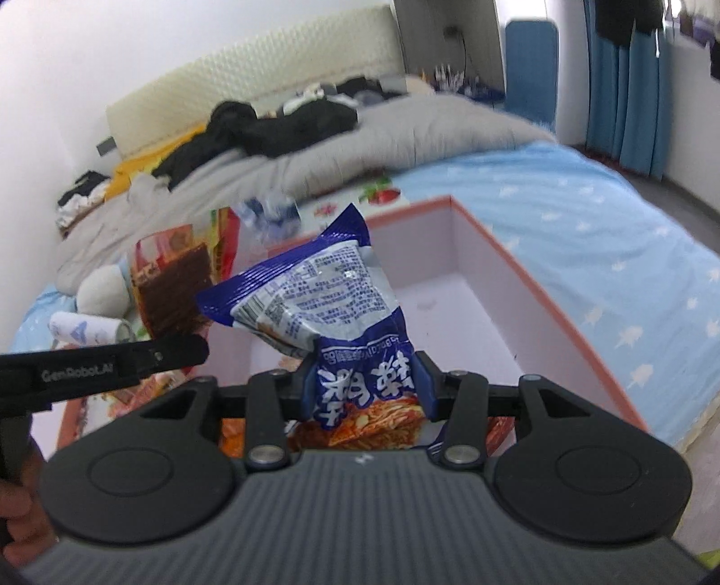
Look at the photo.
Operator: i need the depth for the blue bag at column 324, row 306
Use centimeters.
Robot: 13.7 centimetres
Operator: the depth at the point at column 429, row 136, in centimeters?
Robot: 69.7 centimetres
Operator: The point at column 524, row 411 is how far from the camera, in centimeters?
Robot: 7.5 centimetres
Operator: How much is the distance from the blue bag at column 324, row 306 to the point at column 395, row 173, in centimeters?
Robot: 63.3 centimetres
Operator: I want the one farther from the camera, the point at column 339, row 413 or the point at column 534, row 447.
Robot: The point at column 339, row 413
